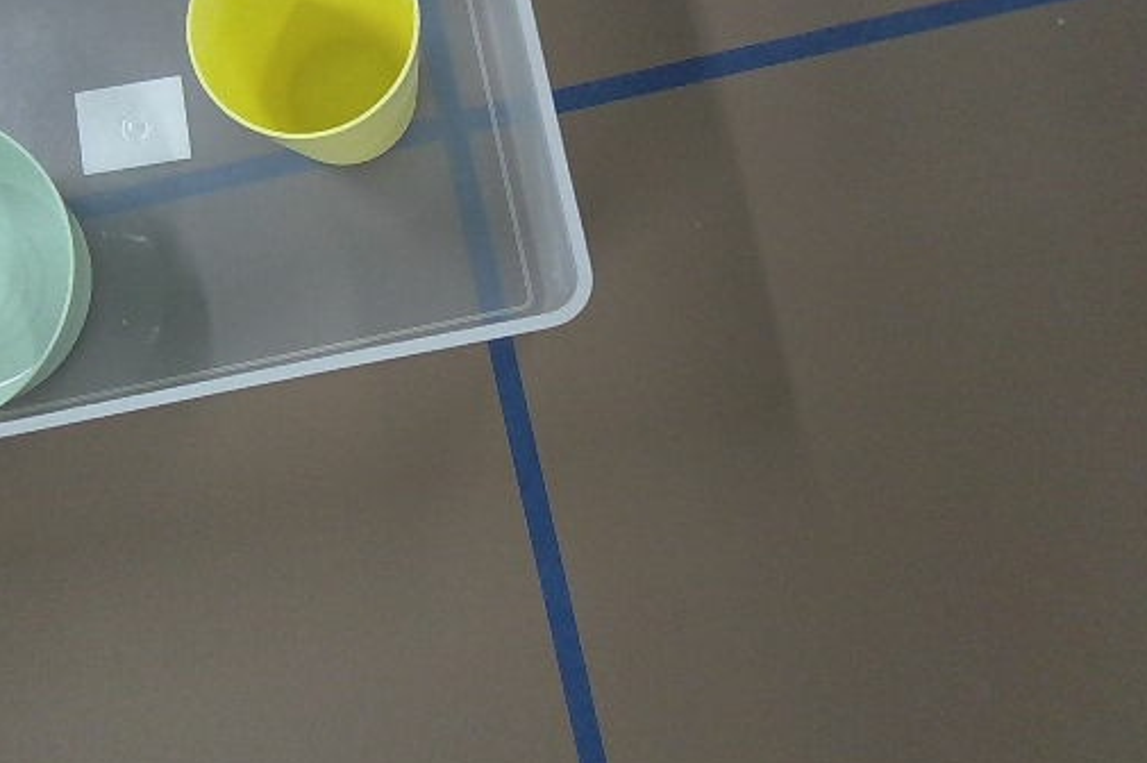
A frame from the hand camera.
Prompt: Which half of the photo should I crop off to remove the yellow cup, right or left?
Response: left

Prompt: If this photo were rotated 360 degrees, which side would the yellow cup be on, left or right?
Response: left

